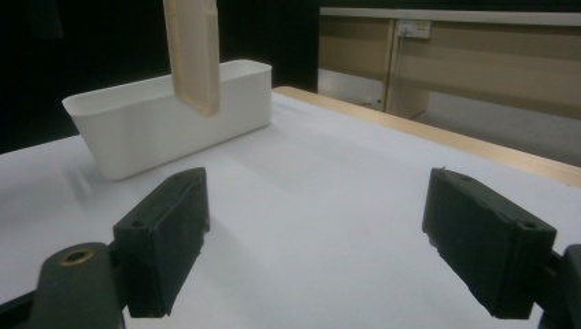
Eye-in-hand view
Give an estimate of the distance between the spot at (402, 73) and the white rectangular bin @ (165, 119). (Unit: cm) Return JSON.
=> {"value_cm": 163.3}
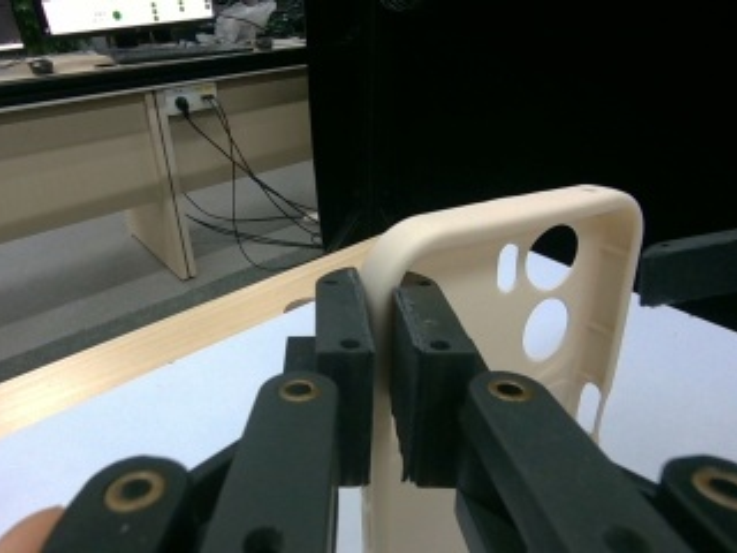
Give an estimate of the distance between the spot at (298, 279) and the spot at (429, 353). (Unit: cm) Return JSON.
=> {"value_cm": 50.5}
